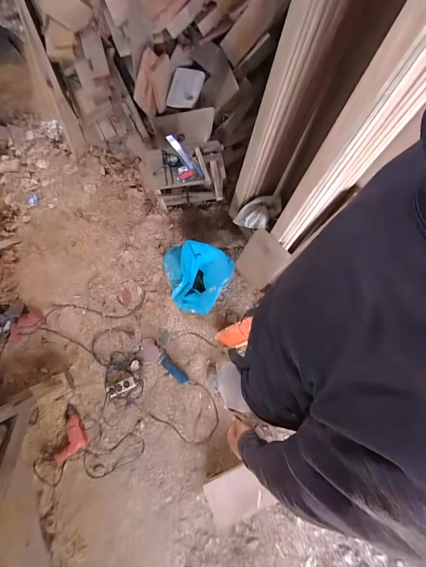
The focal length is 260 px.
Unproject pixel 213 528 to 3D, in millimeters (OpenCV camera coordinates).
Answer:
(1, 1284, 1359)

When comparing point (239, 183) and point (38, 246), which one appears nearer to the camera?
point (239, 183)

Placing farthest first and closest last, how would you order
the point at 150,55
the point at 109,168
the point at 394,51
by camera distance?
the point at 109,168 → the point at 150,55 → the point at 394,51

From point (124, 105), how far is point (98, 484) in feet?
7.281

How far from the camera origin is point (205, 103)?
155.8cm

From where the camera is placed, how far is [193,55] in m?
1.532

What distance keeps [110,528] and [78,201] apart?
1975mm

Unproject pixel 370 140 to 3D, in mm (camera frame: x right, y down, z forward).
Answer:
(477, -432, 785)

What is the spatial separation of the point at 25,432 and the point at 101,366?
0.475 m

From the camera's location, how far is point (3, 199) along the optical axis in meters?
1.878

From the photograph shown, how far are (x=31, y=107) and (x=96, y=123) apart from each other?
2.707ft

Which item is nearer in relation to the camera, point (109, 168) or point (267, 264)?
point (267, 264)

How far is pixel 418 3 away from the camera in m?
0.487

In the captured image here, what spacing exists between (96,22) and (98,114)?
22.30 inches

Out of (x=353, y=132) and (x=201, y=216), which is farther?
(x=201, y=216)

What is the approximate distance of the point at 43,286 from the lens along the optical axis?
1.679 metres

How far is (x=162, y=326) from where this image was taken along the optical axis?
1.602 meters

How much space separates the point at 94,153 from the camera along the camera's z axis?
6.176ft

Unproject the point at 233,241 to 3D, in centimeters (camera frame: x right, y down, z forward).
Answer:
(12.8, -25.7, 160.2)

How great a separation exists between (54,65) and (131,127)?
1.956 ft

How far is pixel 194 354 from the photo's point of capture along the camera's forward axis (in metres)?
1.532

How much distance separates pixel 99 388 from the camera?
4.996ft

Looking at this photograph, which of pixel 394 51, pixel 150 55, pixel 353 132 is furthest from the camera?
pixel 150 55
